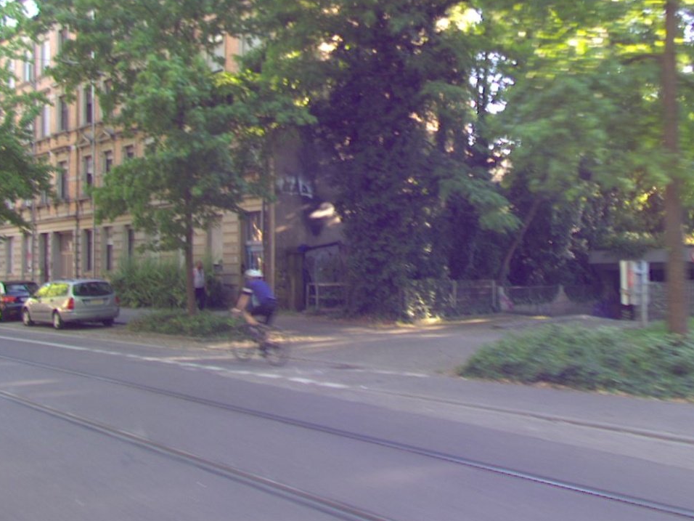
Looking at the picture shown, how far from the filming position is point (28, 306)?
78.3 feet

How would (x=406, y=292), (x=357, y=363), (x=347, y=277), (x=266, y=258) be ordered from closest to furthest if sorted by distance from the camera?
(x=357, y=363)
(x=406, y=292)
(x=347, y=277)
(x=266, y=258)

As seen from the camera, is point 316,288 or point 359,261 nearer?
point 359,261

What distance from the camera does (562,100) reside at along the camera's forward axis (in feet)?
31.8

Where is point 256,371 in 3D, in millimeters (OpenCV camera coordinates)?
(-1485, 1789, 12133)

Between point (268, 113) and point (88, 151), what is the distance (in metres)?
21.0

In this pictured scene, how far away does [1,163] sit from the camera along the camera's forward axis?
31158 mm

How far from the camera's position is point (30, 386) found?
10.1 metres

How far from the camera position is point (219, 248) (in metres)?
28.5

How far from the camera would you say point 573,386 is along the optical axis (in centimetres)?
963

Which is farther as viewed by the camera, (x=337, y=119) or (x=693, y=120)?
(x=337, y=119)

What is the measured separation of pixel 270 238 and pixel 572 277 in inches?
489

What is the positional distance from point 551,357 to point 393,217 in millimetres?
10835

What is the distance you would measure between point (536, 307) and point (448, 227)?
14.9 ft

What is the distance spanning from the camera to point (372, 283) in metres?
21.7

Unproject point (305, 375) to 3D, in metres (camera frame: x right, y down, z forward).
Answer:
(-0.62, 1.74, 11.32)

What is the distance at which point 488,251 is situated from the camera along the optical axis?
2532 cm

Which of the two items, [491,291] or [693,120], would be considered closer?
[693,120]

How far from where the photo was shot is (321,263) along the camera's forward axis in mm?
27404

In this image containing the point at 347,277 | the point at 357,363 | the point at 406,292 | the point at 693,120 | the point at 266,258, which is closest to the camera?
the point at 693,120

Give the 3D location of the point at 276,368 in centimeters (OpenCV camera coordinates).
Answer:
(-122, 185, 1288)

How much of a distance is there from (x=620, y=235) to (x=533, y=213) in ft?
35.5

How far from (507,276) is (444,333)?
7.38 metres
